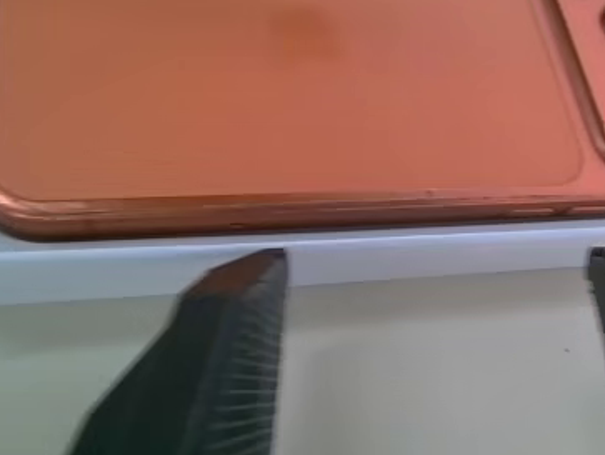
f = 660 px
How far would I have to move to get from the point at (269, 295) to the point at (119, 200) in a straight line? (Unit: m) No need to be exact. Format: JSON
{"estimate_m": 0.04}
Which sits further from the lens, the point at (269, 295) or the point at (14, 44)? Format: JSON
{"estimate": "point at (14, 44)"}
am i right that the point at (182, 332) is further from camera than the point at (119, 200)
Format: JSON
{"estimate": false}
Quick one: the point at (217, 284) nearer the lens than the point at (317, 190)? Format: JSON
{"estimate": true}
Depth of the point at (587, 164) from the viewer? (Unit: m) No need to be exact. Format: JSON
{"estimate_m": 0.14}
